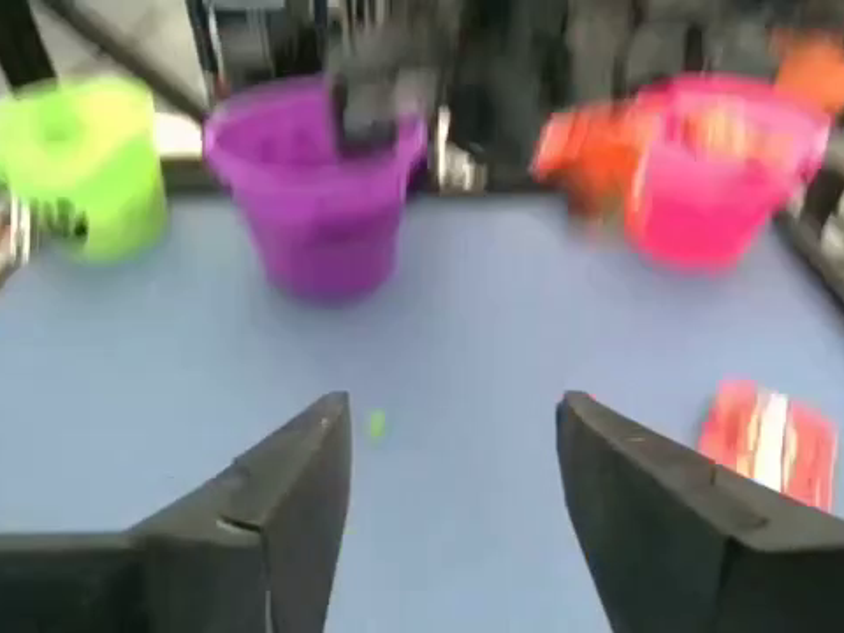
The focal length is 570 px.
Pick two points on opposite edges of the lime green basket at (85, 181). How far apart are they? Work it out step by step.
Actual span ≈ 16.8 cm
Edge pixels: (58, 85), (80, 257)
Span in pixels = √((80 − 58)² + (257 − 85)²) = 173 px
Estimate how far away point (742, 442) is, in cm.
36.1
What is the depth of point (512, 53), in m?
0.252
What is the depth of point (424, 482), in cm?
35.5
